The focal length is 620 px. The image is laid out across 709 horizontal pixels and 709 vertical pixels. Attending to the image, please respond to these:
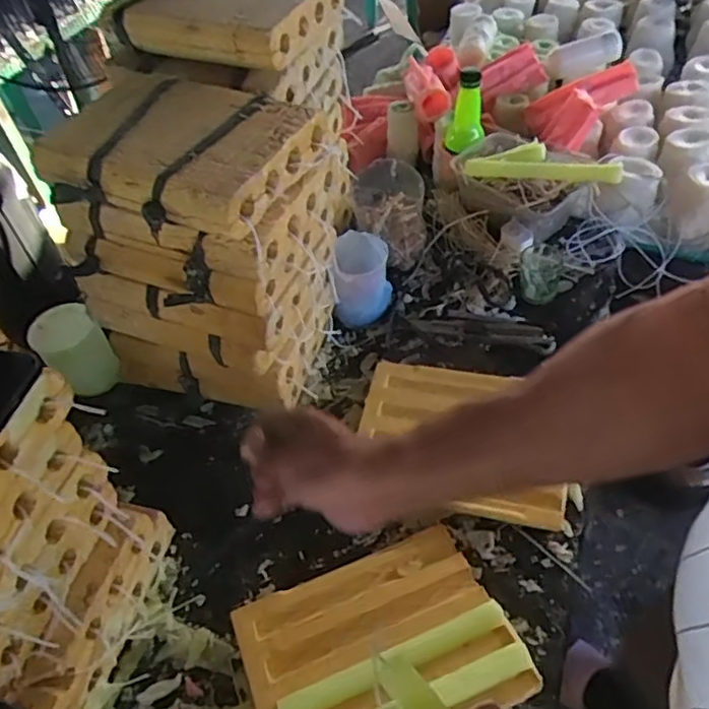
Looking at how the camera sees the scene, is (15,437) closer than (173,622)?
Yes

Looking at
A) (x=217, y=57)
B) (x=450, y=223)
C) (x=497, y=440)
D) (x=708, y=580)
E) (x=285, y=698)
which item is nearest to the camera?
(x=708, y=580)

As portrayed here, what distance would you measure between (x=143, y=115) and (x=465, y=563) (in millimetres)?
508

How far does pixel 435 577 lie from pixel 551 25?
3.491 feet

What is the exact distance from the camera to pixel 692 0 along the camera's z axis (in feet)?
3.859

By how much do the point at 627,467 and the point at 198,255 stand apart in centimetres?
36.9

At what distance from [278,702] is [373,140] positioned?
85.9 cm

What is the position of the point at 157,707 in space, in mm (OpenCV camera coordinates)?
(-173, 310, 548)

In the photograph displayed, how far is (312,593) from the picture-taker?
574mm

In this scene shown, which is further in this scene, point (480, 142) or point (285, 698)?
point (480, 142)

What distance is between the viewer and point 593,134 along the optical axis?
0.938 m

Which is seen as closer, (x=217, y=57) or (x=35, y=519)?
(x=35, y=519)

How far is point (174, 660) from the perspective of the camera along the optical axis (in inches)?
22.37

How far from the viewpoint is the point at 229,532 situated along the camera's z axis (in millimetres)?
643

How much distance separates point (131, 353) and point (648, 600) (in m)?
1.170

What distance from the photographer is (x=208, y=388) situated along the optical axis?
0.720 metres

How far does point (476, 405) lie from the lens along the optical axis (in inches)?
16.42

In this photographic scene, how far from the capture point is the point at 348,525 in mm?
439

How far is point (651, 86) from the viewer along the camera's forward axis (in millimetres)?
998

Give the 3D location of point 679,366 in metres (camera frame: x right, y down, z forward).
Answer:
(0.194, 0.007, 0.372)

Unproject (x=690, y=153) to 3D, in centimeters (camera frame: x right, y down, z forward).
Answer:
(47.1, -28.1, 87.5)

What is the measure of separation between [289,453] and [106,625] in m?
0.250

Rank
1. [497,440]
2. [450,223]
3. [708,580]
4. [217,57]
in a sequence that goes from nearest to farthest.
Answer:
[708,580]
[497,440]
[217,57]
[450,223]
